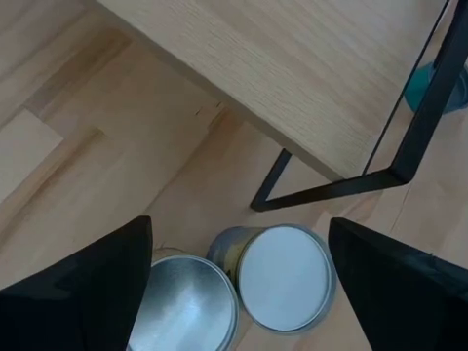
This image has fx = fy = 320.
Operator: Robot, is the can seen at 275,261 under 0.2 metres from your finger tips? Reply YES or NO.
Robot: YES.
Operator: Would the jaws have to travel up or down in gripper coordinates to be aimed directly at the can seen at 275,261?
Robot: Down.
